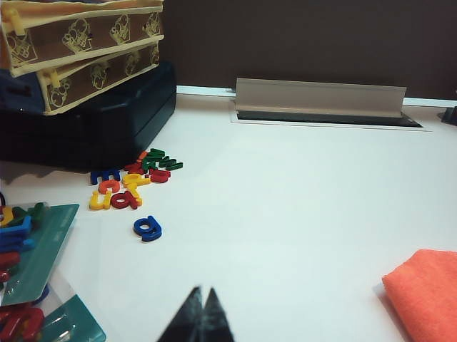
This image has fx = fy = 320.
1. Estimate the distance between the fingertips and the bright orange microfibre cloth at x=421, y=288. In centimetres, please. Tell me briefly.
24.6 centimeters, roughly.
